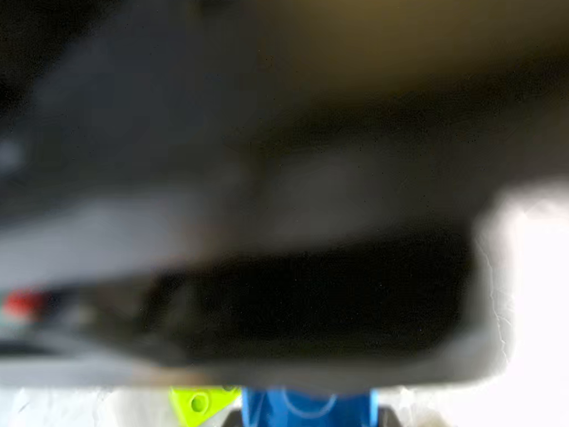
The distance from the camera to the spot at [65, 416] is 0.176 meters.
Comparing how far the spot at [278, 412] and the spot at [513, 386] are from the camera, the farther is the spot at [513, 386].
The camera is separated from the spot at [460, 421] by 0.265 meters.
Along the camera's viewing axis, the spot at [495, 406] is 0.284 meters out.
The spot at [76, 426] is at a depth of 0.176 meters.
From the spot at [65, 416] to the spot at [278, 412] it is 0.134 meters.
The depth of the spot at [103, 407] is 0.183 meters.
